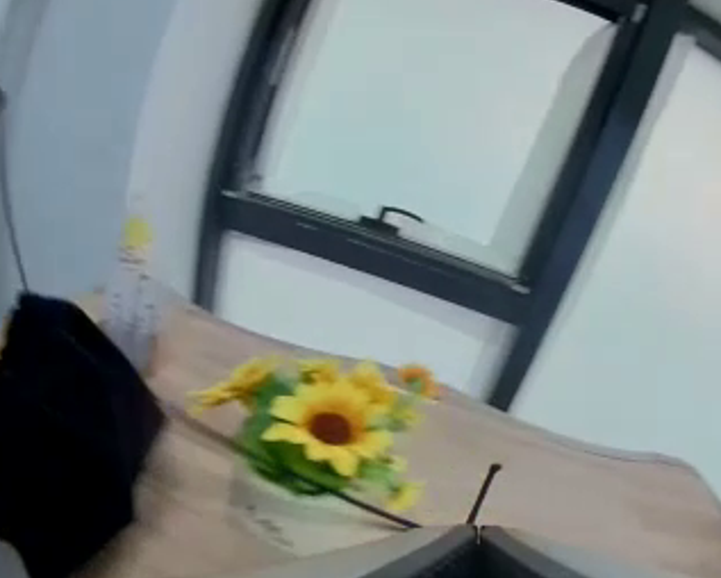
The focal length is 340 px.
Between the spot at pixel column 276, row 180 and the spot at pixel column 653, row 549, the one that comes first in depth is the spot at pixel column 653, row 549.
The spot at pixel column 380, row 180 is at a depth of 36.4 in.
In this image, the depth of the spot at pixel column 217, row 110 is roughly 35.1 in.
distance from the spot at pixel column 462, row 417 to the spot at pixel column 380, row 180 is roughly 25.4 in
